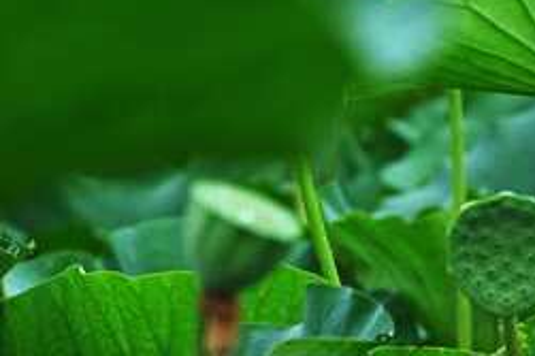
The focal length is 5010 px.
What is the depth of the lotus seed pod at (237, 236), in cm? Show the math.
Edge pixels: (186, 235), (301, 234)
True span ≈ 8.1 cm
Span in the image = sqrt((301 - 186)^2 + (235 - 234)^2) = 115 px
Distance = focal length * true span / span in the image = 5010 * 8.1 / 115 = 352.9 cm
